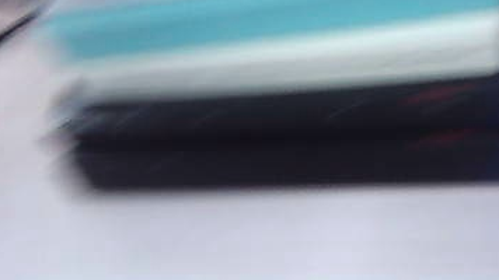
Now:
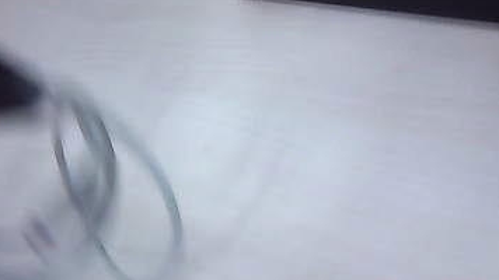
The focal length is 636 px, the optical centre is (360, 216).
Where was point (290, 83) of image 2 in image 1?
[138, 253]
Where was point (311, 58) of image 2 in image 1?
[155, 232]
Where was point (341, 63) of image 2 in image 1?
[179, 232]
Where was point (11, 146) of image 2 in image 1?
out of view
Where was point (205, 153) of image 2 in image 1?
out of view
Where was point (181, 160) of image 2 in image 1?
out of view
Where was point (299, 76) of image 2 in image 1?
[145, 247]
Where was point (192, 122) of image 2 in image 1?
out of view
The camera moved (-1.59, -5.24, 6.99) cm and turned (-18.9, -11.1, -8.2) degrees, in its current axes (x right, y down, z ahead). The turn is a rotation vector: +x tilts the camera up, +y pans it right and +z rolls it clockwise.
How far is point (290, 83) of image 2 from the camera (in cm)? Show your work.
Match in image 1: (138, 253)
Lens distortion: small
Without the rotation = (138, 253) rotated by (18.9, 11.1, 8.2) degrees = (275, 18)
Parallax in y = 18 - 83 = -65 px
Pixels from centre = 18 - 216 = -198 px
Depth = (focal length × move down - pixels from centre × move ahead) / parallax = (636 × (-5.24) - (-198) × 6.99) / (-65) = (-3332.64 - (-1384.02)) / (-65) = -1948.62 / (-65) = 30.0 cm
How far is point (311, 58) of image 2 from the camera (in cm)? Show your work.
Match in image 1: (155, 232)
Lens distortion: small
Without the rotation = (155, 232) rotated by (18.9, 11.1, 8.2) degrees = (293, -2)
Parallax in y = -2 - 58 = -60 px
Pixels from centre = -2 - 216 = -218 px
Depth = (focal length × move down - pixels from centre × move ahead) / parallax = (636 × (-5.24) - (-218) × 6.99) / (-60) = (-3332.64 - (-1523.82)) / (-60) = -1808.82 / (-60) = 30.1 cm
